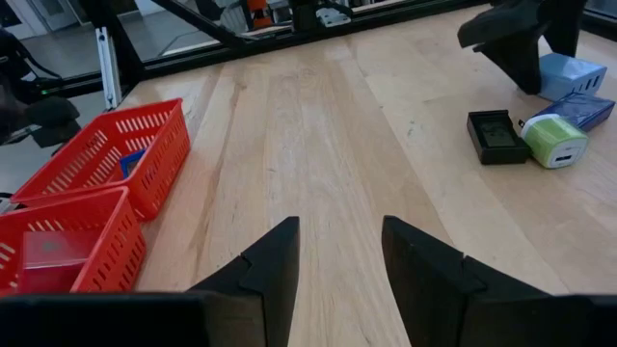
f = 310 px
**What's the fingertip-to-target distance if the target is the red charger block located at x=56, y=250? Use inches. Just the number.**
8.4

